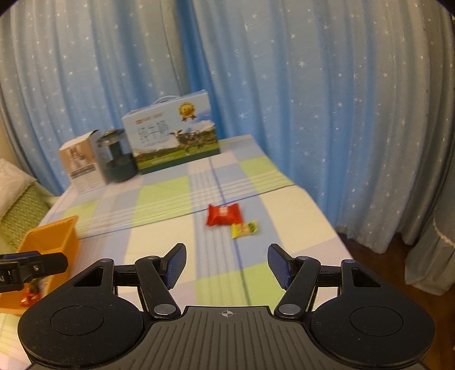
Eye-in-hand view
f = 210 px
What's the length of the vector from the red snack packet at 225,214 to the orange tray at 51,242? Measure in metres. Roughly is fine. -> 0.47 m.
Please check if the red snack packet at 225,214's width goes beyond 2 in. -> No.
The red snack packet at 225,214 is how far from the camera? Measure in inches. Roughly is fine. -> 16 in.
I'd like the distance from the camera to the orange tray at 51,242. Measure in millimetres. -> 413 mm.
